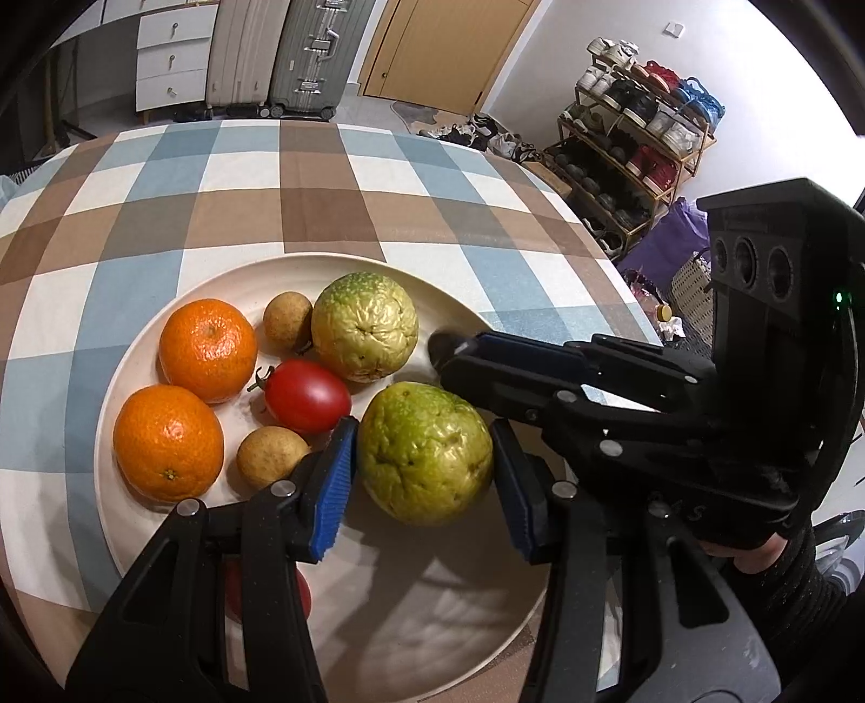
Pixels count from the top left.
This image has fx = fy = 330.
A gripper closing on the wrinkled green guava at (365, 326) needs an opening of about four centimetres.
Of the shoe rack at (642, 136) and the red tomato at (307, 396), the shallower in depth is the red tomato.
